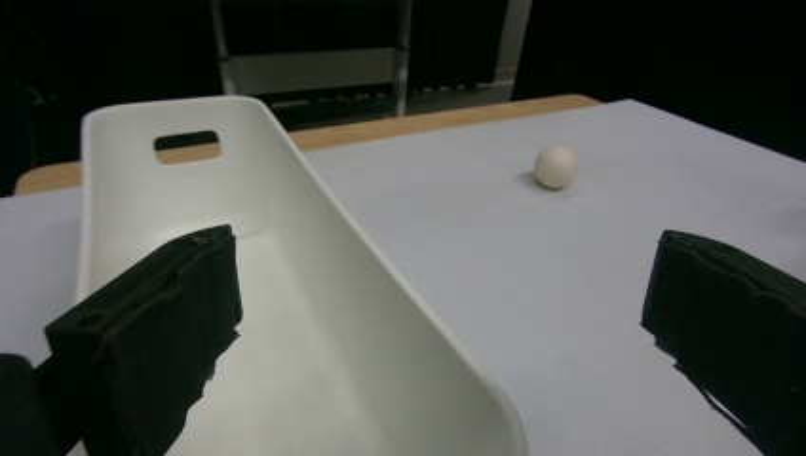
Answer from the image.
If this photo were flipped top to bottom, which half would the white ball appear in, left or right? right
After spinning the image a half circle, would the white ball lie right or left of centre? left
